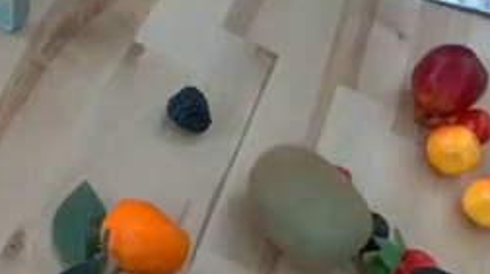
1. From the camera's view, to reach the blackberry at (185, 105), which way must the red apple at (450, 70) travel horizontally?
Left.
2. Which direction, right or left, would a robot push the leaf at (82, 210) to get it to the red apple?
Right.
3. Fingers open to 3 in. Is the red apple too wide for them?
No.
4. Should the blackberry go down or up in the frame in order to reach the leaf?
Down.
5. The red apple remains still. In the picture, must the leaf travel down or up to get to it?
Up.
